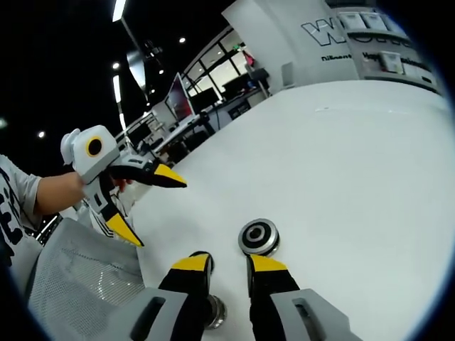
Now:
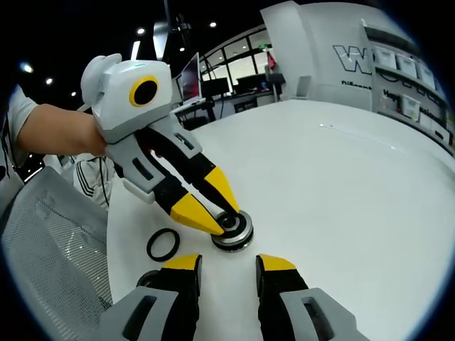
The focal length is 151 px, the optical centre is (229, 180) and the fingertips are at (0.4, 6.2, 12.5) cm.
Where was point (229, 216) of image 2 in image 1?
[253, 226]
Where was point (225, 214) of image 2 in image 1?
[250, 226]
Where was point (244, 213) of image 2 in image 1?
[264, 220]
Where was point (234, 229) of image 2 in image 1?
[261, 238]
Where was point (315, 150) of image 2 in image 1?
[315, 138]
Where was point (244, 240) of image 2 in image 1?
[271, 245]
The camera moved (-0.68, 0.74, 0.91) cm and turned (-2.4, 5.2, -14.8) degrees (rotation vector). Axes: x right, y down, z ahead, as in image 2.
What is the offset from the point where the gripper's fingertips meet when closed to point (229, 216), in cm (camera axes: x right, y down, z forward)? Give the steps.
In image 1: (253, 226)
Lens distortion: small
With the camera's turn undone = (253, 226) rotated by (2.4, -5.2, 14.8) degrees = (228, 222)
Parallax in y = 222 - 216 = 6 px, too small to triangulate
Depth by eye ~ 14.5 cm
Right of the camera = (x - centre x) * depth / focal length = (229 - 229) * 14.5 / 151 = 0.0 cm
Down from the camera = (y - centre y) * depth / focal length = (216 - 180) * 14.5 / 151 = 3.5 cm
From the fingertips = (right, down, depth) - fingertips = (0.0, 3.5, 14.5) - (0.4, 6.2, 12.5) = (-0.4, -2.7, 2.0) cm
If I closed now, would that point be between the fingertips? no
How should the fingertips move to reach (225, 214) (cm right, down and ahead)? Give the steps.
In image 1: (250, 226)
Lens distortion: small
With the camera's turn undone = (250, 226) rotated by (2.4, -5.2, 14.8) degrees = (225, 221)
Parallax in y = 221 - 214 = 7 px, too small to triangulate
Depth by eye ~ 14.9 cm
Right of the camera = (x - centre x) * depth / focal length = (225 - 229) * 14.9 / 151 = -0.4 cm
Down from the camera = (y - centre y) * depth / focal length = (214 - 180) * 14.9 / 151 = 3.4 cm
From the fingertips = (right, down, depth) - fingertips = (-0.4, 3.4, 14.9) - (0.4, 6.2, 12.5) = (-0.8, -2.8, 2.4) cm
If I closed now, would that point be between the fingertips? no
